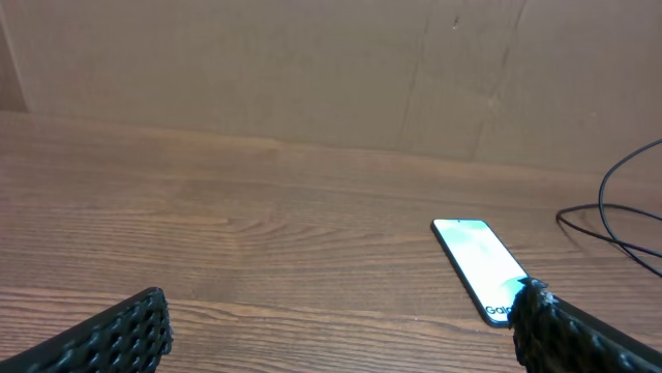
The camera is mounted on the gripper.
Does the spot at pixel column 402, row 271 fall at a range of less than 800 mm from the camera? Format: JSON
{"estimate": true}
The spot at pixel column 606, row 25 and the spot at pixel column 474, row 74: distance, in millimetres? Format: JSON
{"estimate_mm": 214}
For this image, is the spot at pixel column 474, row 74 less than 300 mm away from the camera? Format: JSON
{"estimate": false}
